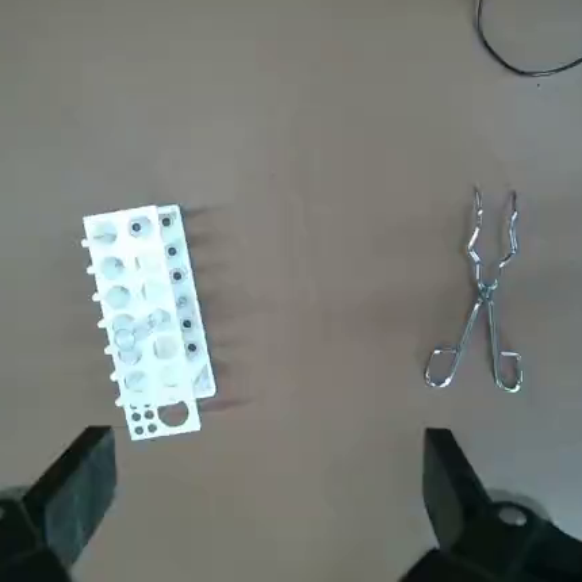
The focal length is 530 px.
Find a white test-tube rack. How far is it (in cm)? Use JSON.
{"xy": [149, 321], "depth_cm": 49.7}
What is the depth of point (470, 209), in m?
0.58
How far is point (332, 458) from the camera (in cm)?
61.5
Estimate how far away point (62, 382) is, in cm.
60.4
